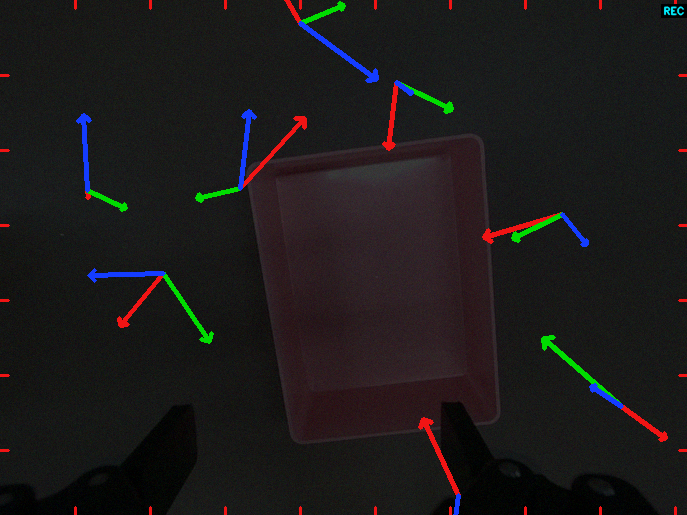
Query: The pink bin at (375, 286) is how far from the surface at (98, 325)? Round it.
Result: 38 centimetres
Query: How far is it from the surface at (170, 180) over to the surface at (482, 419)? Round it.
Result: 47 centimetres
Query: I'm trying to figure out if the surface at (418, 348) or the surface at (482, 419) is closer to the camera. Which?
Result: The surface at (482, 419)
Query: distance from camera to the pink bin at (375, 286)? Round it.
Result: 54 centimetres
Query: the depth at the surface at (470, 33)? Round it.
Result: 48 centimetres
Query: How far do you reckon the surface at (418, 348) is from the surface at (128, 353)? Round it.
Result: 40 centimetres
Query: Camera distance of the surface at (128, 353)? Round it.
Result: 56 centimetres
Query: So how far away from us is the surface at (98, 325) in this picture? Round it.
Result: 56 centimetres
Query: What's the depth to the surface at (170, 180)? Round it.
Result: 52 centimetres
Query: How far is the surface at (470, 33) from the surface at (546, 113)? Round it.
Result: 13 centimetres
